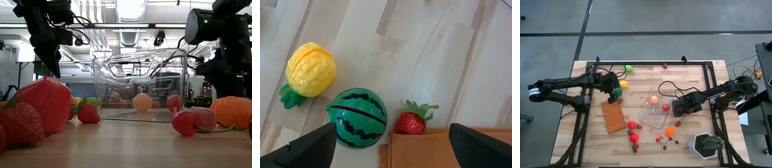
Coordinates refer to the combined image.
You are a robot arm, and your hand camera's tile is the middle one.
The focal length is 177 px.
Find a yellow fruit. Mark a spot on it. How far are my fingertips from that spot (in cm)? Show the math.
Where the fingertips would meet: pixel (394, 129), depth ≈ 11.0 cm
Yellow fruit: pixel (310, 69), depth ≈ 17.5 cm
Forward = object depth - fingertip depth = 17.5 - 11.0 = 6.5 cm
Right of the fingertips ≈ -7.8 cm
Down from the fingertips ≈ -4.9 cm
Distance = √(forward² + right² + down²) = √(6.5² + (-7.8)² + (-4.9)²) = 11.3 cm
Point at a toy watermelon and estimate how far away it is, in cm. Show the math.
Location: (358, 118)
Edges: (345, 90), (371, 145)
Size in pixels = √((371 - 345)² + (145 - 90)²) = 61 px
Actual size ≈ 6.0 cm
Depth = focal length · actual size / size in pixels = 177 · 6.0 / 61 = 17.4 cm
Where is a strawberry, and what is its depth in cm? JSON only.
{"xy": [411, 122], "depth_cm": 18.7}
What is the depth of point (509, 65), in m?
0.217
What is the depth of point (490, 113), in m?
0.215
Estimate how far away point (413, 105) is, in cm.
21.3
